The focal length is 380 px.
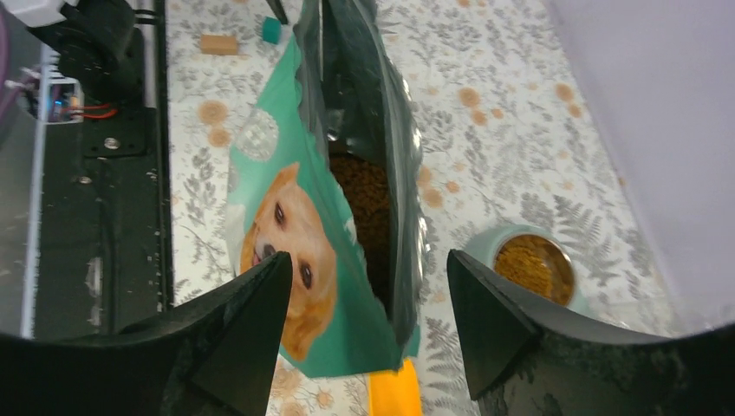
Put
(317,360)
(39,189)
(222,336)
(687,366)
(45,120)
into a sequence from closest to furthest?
(687,366) < (222,336) < (317,360) < (39,189) < (45,120)

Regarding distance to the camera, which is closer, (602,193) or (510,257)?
(510,257)

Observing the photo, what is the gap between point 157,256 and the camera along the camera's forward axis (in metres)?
0.438

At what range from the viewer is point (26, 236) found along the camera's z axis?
1.355 feet

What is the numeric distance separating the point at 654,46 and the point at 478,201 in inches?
14.79

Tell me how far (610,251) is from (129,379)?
683 mm

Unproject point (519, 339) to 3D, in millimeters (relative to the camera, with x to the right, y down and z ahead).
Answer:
(31, 26, 77)

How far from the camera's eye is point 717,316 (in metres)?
0.547

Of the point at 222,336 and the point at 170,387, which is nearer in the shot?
the point at 170,387

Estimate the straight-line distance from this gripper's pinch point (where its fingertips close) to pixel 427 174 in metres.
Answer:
0.428

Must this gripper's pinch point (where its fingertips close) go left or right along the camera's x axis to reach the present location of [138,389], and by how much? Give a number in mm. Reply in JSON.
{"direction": "left", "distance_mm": 34}

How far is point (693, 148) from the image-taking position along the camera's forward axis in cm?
54.8

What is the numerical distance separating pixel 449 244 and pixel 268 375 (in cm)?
43.9

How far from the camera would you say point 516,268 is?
512mm

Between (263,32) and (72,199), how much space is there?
0.342 meters

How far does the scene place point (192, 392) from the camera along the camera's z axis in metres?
0.069

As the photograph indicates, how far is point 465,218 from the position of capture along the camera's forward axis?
0.552 meters

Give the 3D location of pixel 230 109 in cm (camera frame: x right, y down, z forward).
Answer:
(-19.6, -14.4, 52.3)

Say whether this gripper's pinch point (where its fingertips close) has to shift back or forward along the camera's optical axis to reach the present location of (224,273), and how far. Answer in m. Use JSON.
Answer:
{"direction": "forward", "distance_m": 0.301}

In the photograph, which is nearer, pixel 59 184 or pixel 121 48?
pixel 121 48

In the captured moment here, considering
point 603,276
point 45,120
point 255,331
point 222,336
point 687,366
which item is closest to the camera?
point 687,366

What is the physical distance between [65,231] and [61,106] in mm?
170

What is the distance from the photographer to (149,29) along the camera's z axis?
538 millimetres

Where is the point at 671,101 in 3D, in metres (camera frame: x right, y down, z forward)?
(0.461, -0.170, 0.569)

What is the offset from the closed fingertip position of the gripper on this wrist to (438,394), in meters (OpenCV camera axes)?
(0.083, 0.206, 0.310)

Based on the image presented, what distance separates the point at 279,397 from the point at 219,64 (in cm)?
45.8

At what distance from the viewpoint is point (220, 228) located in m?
0.467
